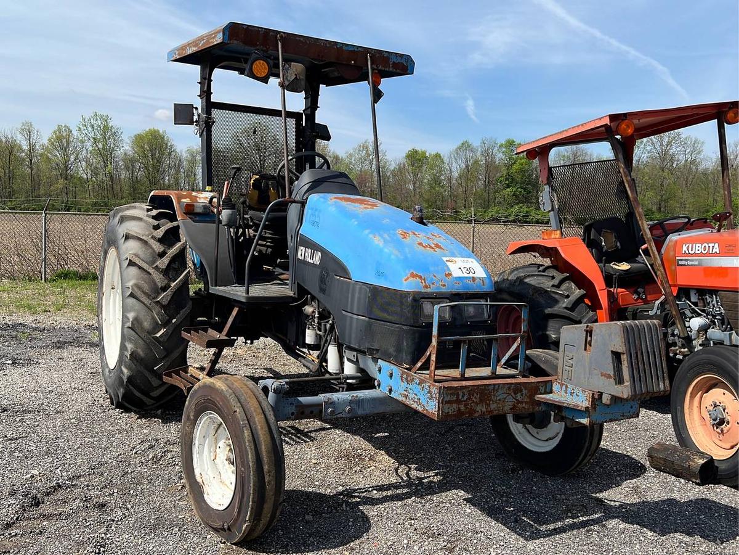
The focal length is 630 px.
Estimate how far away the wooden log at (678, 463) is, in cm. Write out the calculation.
Edges: (647, 451), (717, 474)
Real size ~ 36.5 cm
Apparent size = sqrt((717 - 647)**2 + (474 - 451)**2) = 74 px
Distance from the camera = focal length * real size / apparent size = 630 * 36.5 / 74 = 310.7 cm
